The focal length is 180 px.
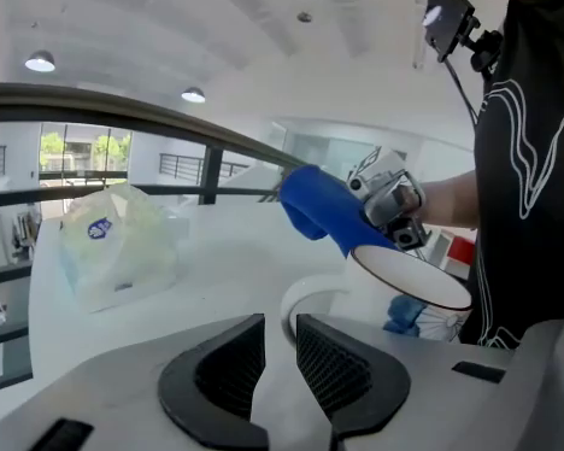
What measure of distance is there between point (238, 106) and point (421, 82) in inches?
164.86

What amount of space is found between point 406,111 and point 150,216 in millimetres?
4183

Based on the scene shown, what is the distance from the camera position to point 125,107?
289 millimetres

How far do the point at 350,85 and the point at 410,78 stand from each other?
1.230 metres

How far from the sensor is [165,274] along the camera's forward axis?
0.159 meters

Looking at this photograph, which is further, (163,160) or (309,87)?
(163,160)

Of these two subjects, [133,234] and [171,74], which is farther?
[171,74]

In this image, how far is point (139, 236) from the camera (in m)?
0.135

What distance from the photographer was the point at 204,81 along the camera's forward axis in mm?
4186

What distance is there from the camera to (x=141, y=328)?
0.349 feet

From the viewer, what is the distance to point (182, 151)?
534.6 centimetres

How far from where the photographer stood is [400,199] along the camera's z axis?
0.189 m

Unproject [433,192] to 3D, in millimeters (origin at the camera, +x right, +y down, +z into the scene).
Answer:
(237, -52, 239)

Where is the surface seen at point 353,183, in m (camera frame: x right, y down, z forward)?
(0.113, -0.066, 0.276)

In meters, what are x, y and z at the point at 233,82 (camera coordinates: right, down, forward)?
(-1.273, -3.821, 4.053)

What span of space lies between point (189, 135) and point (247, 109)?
4513 millimetres

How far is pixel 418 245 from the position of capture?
23.5 centimetres

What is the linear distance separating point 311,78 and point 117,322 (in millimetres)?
4655

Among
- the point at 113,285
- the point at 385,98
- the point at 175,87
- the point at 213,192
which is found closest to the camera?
the point at 113,285

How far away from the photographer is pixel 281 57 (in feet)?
11.319

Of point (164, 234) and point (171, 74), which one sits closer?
point (164, 234)

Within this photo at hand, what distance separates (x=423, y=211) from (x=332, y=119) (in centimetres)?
386.2

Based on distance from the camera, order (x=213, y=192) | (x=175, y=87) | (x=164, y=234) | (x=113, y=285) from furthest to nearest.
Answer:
(x=175, y=87)
(x=213, y=192)
(x=164, y=234)
(x=113, y=285)
